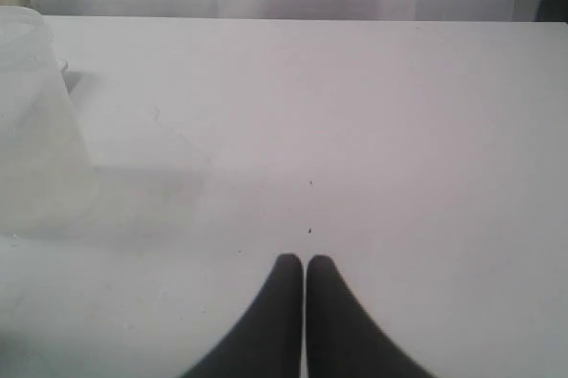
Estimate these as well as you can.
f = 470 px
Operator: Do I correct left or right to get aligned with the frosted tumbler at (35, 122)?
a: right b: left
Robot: b
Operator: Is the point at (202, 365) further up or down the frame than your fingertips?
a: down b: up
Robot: a
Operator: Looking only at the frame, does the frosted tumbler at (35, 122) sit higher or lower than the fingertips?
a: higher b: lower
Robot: a
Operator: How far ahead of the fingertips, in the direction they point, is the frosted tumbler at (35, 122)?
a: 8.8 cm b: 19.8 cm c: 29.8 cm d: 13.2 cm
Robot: b
